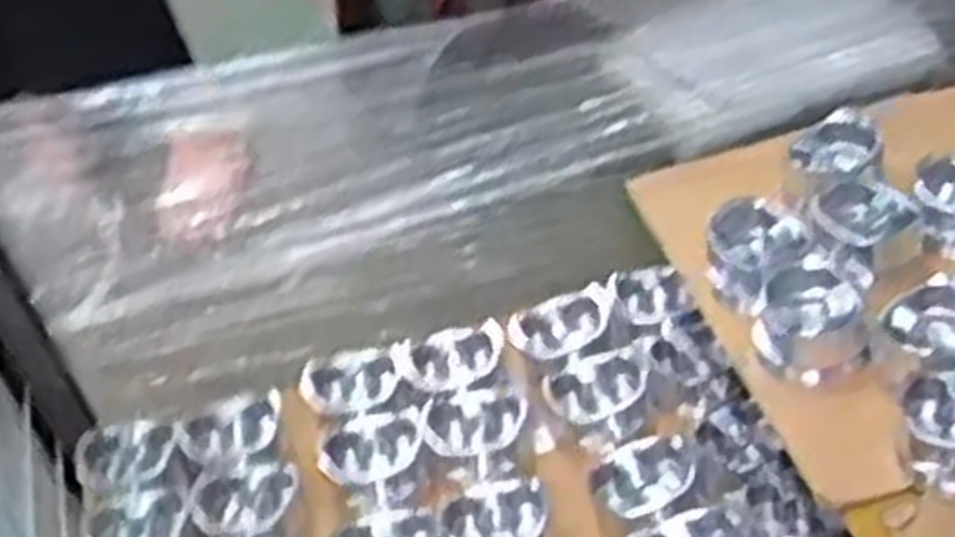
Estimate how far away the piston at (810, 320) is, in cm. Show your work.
Opposite edges: (812, 253), (811, 386)
Real span ≈ 8.8 cm
Apparent span = √((812 - 811)² + (386 - 253)²) = 133 px
Focal length ≈ 1320 px
Distance from the camera = focal length · real span / apparent span = 1320 · 8.8 / 133 = 87.3 cm
